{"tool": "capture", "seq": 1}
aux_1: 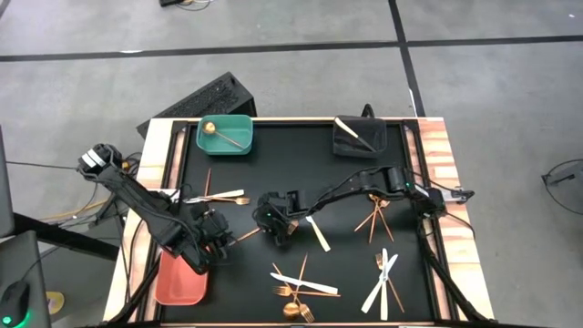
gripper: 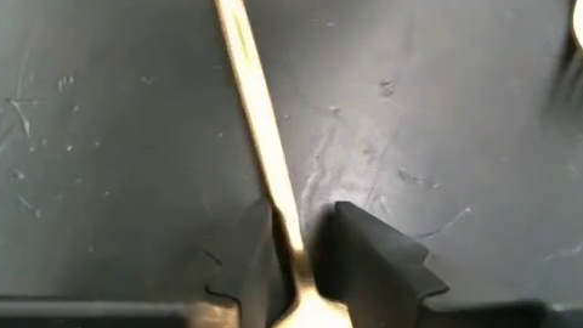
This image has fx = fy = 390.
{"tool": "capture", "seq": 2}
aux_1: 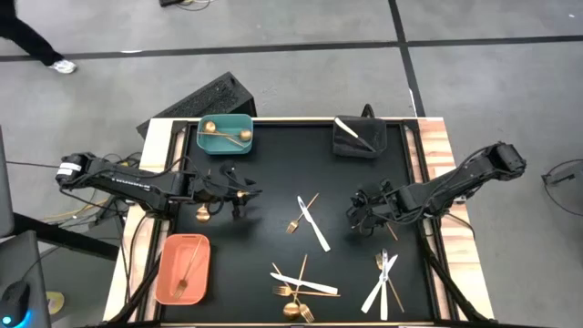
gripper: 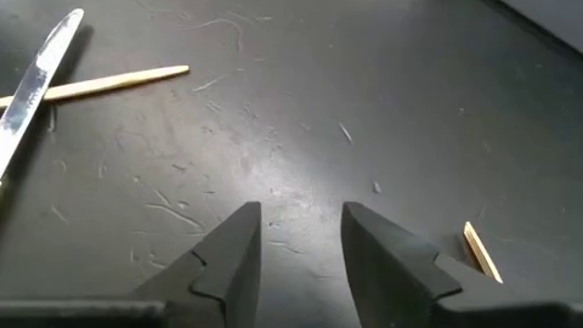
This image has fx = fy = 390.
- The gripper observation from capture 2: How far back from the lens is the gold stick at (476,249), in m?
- Approximately 0.187 meters.
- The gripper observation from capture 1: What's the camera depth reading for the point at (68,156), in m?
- The camera is 0.089 meters from the point at (68,156).
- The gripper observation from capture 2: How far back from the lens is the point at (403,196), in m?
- That's 0.198 meters.
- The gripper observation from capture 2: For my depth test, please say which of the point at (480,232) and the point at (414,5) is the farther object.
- The point at (414,5) is further away.
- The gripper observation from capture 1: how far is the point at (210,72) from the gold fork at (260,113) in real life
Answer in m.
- About 0.016 meters apart.
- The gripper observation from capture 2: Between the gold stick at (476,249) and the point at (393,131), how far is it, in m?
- Estimated: 0.068 meters.
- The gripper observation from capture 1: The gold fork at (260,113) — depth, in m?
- Around 0.097 meters.
